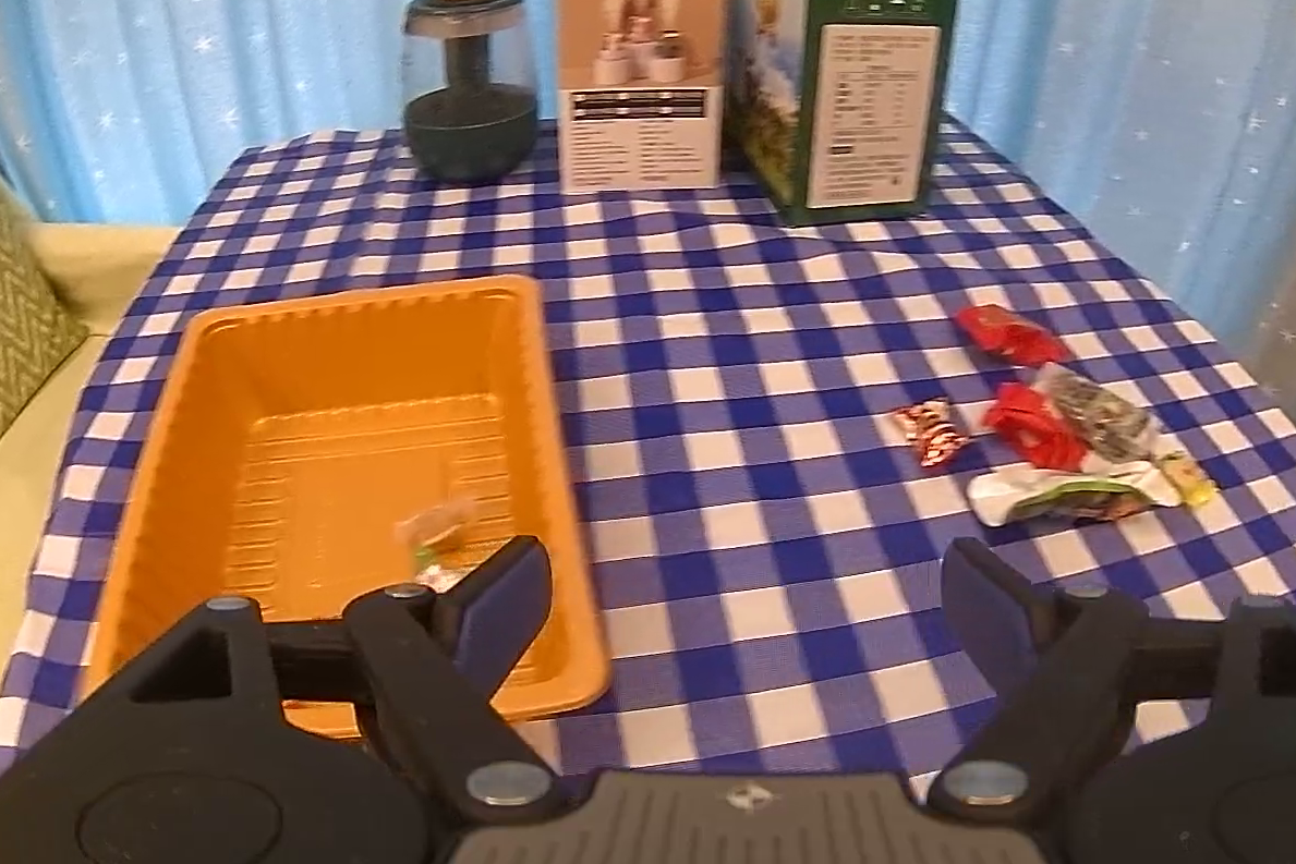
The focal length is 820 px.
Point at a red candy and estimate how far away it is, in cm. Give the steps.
Position in the image: (996, 329)
Edges: (959, 311), (1058, 361)
Size in the image = sqrt((1058 - 959)^2 + (361 - 311)^2) = 111 px
Physical size ≈ 7.5 cm
Depth = focal length * physical size / size in the image = 820 * 7.5 / 111 = 55.4 cm
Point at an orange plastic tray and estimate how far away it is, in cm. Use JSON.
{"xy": [306, 423], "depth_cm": 43.3}
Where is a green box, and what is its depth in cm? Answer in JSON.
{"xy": [838, 34], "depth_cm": 55.6}
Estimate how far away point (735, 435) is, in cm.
46.1
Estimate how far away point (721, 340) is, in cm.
52.4
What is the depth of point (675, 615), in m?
0.363
